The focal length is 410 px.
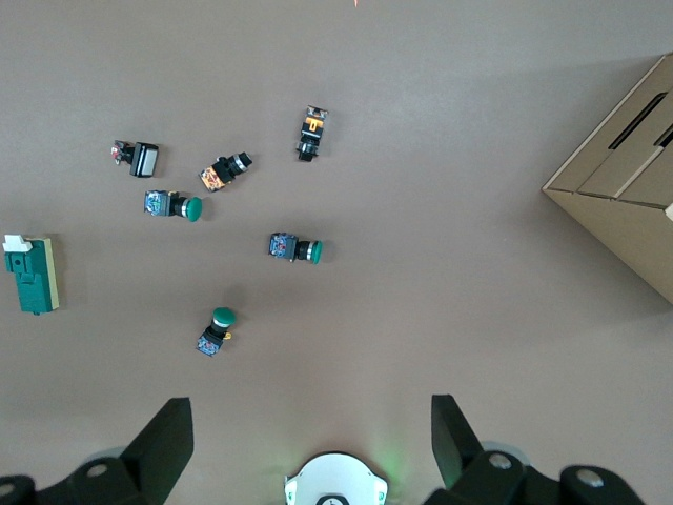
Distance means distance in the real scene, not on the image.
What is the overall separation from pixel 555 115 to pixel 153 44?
59.9 cm

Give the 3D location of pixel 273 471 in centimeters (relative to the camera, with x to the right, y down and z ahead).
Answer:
(-12.2, 40.6, 75.5)

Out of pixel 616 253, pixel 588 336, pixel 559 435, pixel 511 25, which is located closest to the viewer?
pixel 511 25

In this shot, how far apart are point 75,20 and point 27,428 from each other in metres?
0.71

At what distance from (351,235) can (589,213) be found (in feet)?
1.10

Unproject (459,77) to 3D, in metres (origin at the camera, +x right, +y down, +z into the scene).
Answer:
(0.174, -0.257, 0.587)

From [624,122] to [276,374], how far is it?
25.54 inches

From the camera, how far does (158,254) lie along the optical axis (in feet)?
2.17

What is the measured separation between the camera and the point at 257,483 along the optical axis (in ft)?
2.50

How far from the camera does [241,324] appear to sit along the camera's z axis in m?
0.69

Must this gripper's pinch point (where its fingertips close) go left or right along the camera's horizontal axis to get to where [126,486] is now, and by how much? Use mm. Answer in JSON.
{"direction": "left", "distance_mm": 40}

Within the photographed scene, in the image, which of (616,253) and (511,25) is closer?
(511,25)

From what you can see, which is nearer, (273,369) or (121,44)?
(121,44)

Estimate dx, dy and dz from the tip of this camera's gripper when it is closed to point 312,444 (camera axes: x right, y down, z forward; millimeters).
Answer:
(-37, 287, 575)

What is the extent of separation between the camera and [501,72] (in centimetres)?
58.4

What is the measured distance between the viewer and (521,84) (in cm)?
58.7

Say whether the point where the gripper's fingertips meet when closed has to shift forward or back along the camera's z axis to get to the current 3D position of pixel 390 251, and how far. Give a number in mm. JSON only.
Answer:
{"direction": "forward", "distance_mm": 487}

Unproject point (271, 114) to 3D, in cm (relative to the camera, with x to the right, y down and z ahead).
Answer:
(-10.0, -20.9, 60.5)

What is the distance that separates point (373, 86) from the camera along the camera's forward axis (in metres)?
0.59

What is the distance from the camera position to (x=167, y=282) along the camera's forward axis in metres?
0.67

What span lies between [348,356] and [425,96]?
0.43 metres

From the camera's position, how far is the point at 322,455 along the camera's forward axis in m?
0.74

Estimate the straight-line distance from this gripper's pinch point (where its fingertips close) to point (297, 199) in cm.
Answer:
49.5

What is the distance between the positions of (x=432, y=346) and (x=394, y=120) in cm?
37.2

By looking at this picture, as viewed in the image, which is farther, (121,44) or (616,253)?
(616,253)

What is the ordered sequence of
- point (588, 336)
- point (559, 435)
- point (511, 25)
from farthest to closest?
1. point (559, 435)
2. point (588, 336)
3. point (511, 25)

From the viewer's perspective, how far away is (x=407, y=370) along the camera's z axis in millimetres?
699
